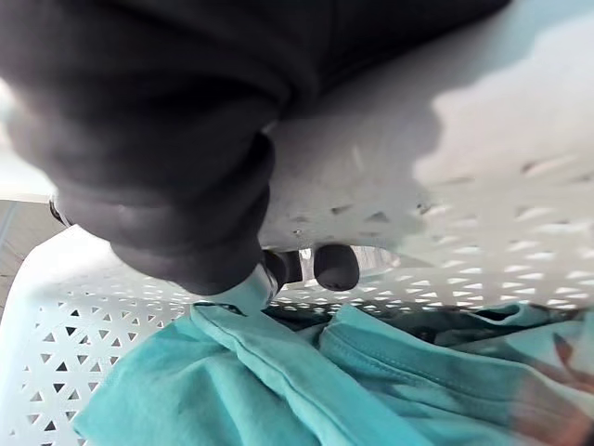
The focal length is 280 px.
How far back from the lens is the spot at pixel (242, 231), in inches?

It's 2.9 in away.

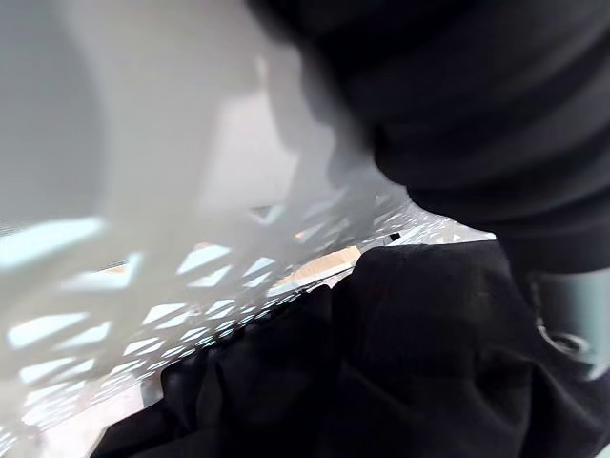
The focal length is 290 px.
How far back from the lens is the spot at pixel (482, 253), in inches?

It's 5.7 in away.

